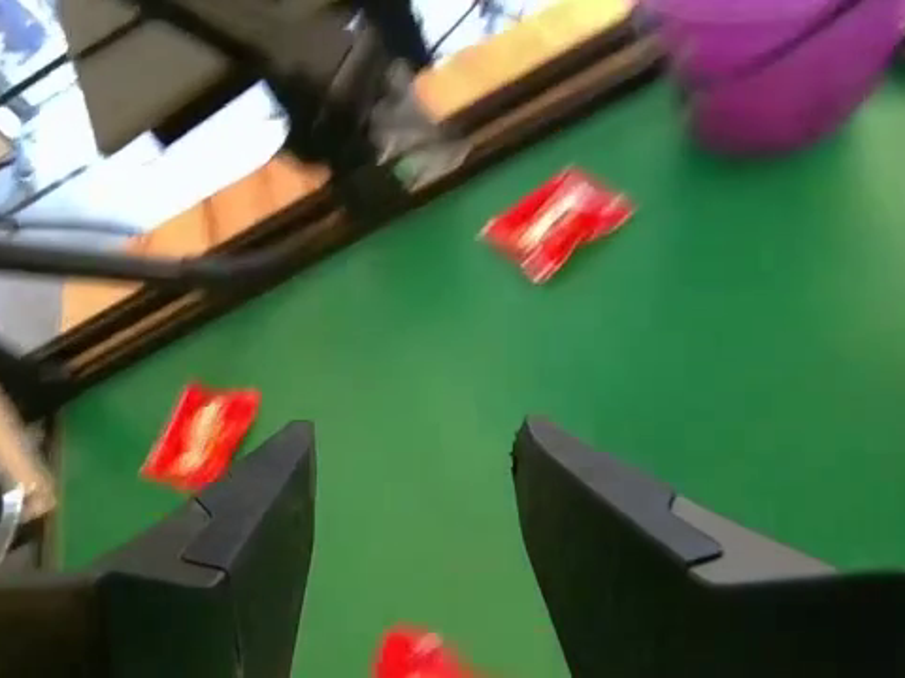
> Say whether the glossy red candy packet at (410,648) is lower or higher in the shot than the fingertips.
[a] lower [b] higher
a
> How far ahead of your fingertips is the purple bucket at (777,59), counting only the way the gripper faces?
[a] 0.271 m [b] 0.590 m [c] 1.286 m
a
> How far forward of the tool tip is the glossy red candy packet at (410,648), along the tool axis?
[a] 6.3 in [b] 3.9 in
a
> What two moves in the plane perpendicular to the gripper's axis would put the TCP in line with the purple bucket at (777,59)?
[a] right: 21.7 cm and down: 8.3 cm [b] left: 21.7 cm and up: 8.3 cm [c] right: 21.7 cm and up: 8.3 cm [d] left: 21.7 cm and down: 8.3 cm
c
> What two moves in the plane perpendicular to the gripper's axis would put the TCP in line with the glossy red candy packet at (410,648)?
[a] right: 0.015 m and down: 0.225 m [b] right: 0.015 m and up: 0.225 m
a
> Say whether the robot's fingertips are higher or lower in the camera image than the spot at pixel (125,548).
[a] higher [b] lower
a
